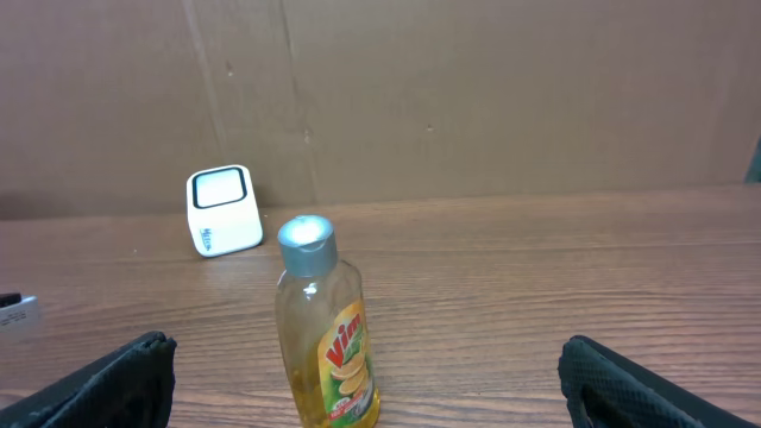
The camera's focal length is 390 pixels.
(1) What's the fingertip-to-target distance if the target is the bottle at column 324, row 333? Use inches. Round it. Spell it out.
Solution: five inches
